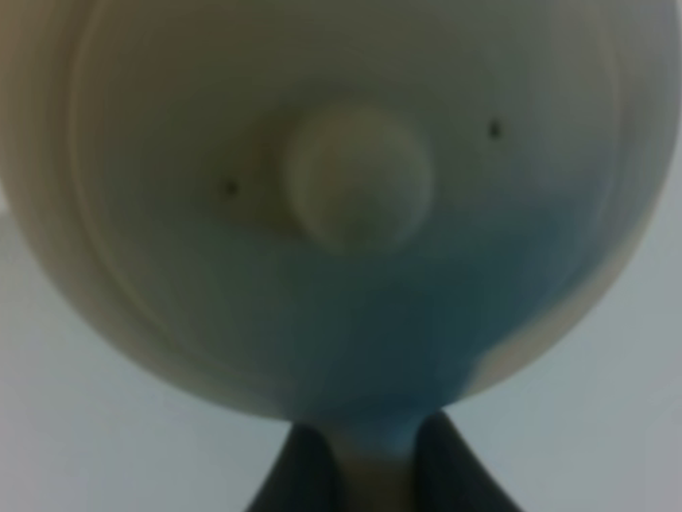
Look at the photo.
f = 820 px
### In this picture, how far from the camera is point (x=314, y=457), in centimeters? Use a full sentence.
Point (x=314, y=457) has a depth from the camera of 10.1 cm.

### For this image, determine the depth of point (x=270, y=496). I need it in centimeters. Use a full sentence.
The image puts point (x=270, y=496) at a depth of 9.4 cm.

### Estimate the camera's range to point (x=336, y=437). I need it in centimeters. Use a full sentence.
Point (x=336, y=437) is at a depth of 10.9 cm.

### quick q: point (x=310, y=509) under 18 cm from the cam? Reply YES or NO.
YES

